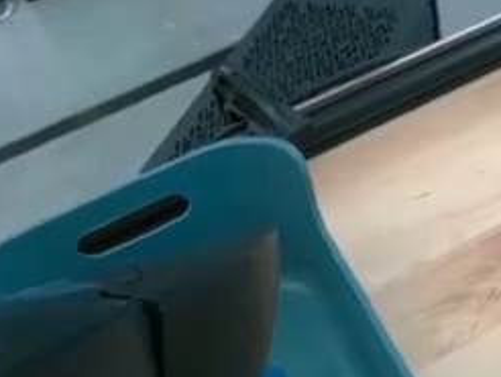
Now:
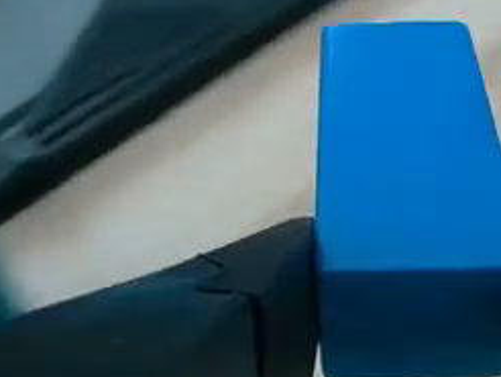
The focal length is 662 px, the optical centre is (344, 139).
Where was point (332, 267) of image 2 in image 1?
moved
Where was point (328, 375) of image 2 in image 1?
moved
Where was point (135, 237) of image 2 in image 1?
[395, 211]
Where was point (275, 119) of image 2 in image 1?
out of view
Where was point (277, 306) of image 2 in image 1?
on the gripper
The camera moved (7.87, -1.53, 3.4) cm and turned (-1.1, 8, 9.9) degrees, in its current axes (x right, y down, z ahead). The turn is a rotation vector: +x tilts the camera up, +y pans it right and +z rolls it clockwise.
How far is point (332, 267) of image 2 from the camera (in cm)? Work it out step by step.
In image 1: it moved, so can't triangulate
Depth by eye ≈ 8.9 cm
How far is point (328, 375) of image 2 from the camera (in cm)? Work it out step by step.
In image 1: it moved, so can't triangulate
Depth by eye ≈ 10.0 cm
